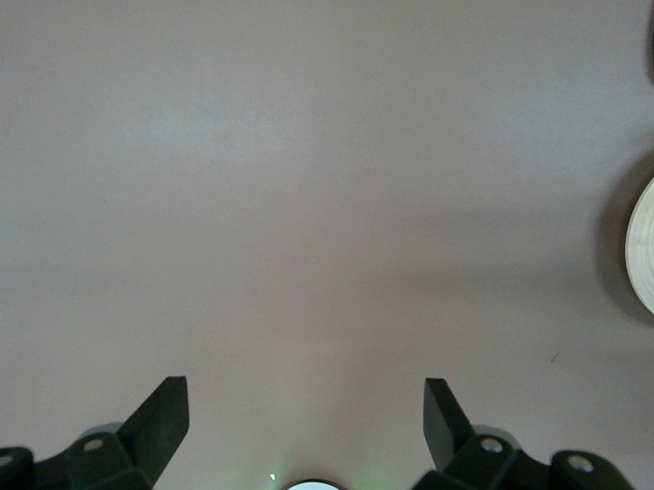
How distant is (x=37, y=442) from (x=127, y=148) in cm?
55.4

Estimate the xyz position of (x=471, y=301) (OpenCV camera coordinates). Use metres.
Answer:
(0.225, 0.088, 0.621)

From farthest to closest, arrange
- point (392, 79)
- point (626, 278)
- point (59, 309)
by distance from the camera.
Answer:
1. point (59, 309)
2. point (626, 278)
3. point (392, 79)

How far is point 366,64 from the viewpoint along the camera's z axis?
56.2 cm

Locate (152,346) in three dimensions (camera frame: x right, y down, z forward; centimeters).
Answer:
(-29.0, 16.9, 66.3)

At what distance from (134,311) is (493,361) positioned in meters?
0.59

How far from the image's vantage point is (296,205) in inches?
23.83

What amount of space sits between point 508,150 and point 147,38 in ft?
1.77

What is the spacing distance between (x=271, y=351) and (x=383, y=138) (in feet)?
1.24

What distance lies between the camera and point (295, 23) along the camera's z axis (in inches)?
21.92

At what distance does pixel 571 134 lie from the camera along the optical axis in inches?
22.34

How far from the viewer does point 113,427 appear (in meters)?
0.69

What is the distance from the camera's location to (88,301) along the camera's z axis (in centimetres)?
65.3

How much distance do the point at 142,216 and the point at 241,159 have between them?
7.13 inches

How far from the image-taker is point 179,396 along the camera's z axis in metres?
0.14

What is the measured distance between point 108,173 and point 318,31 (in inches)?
14.77

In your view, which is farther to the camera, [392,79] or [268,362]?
[268,362]

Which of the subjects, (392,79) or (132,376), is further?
(132,376)

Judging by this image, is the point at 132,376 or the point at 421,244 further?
the point at 132,376

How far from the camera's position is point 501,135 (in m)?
0.57

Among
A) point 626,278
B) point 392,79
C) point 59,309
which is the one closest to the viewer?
point 392,79

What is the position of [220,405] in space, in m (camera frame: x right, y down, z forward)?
(-0.181, 0.274, 0.678)

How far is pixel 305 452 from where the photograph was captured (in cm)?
68.7
